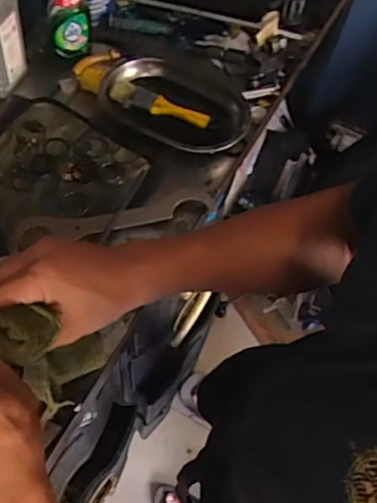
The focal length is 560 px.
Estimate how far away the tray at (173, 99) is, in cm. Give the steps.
Edge pixels: (105, 76), (244, 136)
Physical size ≈ 22.2 cm
Size in the image = √((244 - 105)² + (136 - 76)²) = 151 px
Distance = focal length × physical size / size in the image = 560 × 22.2 / 151 = 82.3 cm
